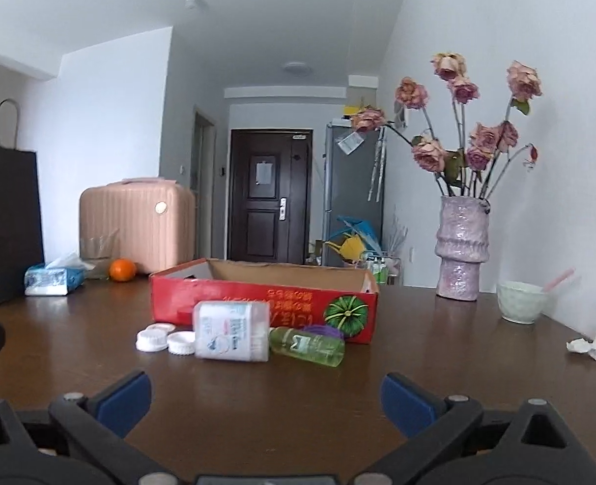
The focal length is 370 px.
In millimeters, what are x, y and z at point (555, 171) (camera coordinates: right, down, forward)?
(584, -180, 668)

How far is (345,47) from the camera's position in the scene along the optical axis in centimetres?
331.2

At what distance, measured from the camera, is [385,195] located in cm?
327.5

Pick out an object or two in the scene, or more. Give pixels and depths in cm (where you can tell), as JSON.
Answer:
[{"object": "green bottle", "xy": [308, 345], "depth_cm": 38.9}, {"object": "red cardboard box", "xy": [264, 295]}, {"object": "bowl", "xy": [522, 301], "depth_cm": 58.3}, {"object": "flower vase", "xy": [461, 249], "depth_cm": 77.2}]

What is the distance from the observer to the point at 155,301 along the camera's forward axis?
0.497m

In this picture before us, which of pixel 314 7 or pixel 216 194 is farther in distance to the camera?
pixel 216 194

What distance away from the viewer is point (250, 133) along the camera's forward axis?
5.086 metres

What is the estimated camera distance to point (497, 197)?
993mm

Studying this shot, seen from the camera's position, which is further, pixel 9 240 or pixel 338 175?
pixel 338 175

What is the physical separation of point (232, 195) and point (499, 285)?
477.4 centimetres

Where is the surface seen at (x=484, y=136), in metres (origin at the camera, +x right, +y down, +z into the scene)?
(0.384, -0.228, 0.662)

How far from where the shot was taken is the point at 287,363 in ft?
1.274

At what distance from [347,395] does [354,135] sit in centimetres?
322.1

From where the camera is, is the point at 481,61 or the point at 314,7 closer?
the point at 481,61

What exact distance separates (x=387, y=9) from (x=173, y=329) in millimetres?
2880

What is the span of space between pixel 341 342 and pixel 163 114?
3111 millimetres

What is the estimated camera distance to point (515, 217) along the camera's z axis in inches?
34.43

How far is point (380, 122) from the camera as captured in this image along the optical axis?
2.390 feet
